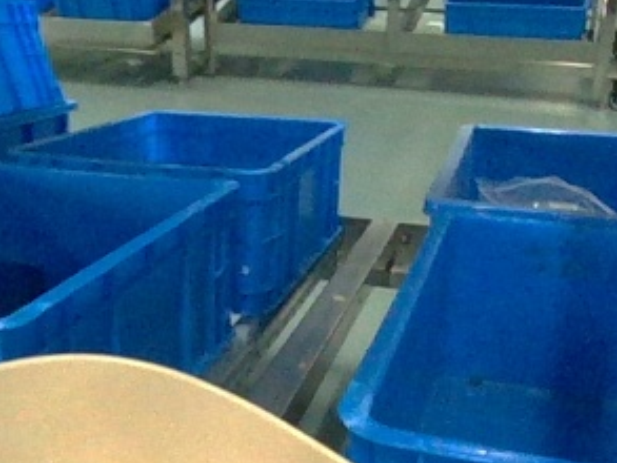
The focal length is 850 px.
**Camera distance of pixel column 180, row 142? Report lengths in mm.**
About 1259 millimetres

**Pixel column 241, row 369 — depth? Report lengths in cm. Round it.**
About 83 centimetres

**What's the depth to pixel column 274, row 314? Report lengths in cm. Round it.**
About 96 centimetres

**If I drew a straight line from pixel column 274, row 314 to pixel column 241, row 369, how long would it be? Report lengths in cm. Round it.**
About 14 centimetres

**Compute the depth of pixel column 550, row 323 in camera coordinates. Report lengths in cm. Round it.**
About 79 centimetres

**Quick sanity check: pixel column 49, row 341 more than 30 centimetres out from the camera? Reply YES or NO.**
YES

